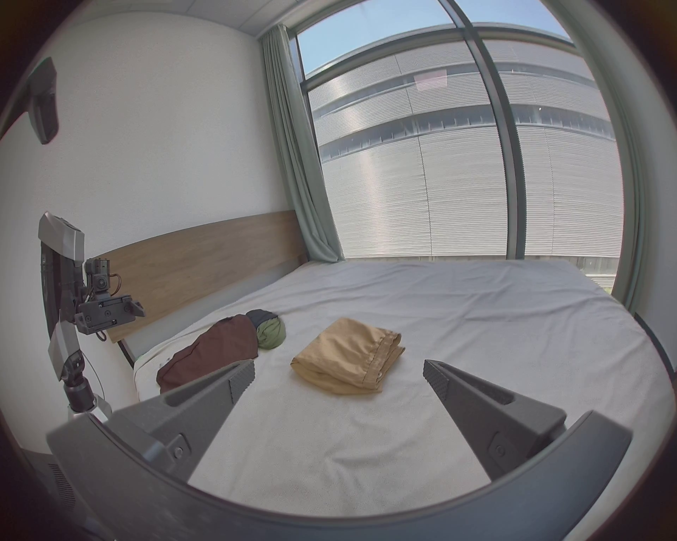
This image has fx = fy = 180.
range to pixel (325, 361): 41.5 centimeters.
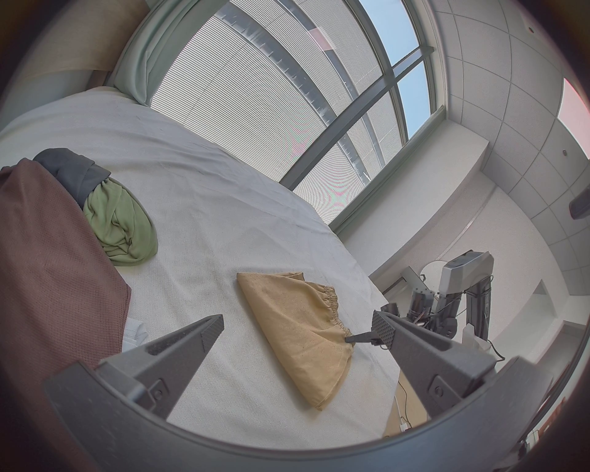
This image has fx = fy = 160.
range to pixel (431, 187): 164.0 centimeters.
